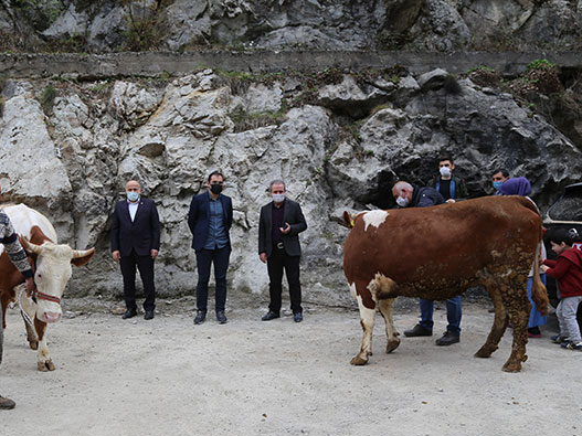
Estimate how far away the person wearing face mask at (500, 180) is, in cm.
725.4
